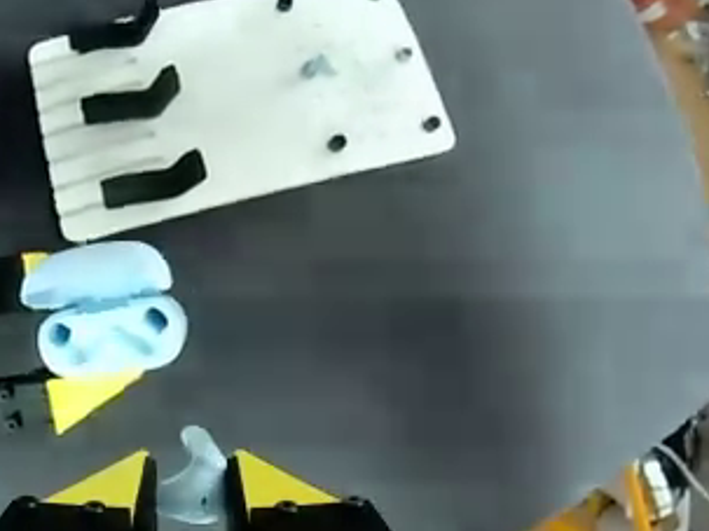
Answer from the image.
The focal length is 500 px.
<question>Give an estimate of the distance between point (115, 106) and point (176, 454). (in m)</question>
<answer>0.243</answer>
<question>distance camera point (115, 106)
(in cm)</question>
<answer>28.4</answer>
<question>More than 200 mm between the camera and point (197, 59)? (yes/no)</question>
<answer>yes</answer>
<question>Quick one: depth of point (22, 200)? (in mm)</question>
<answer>287</answer>
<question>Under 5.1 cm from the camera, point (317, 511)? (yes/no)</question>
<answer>no</answer>
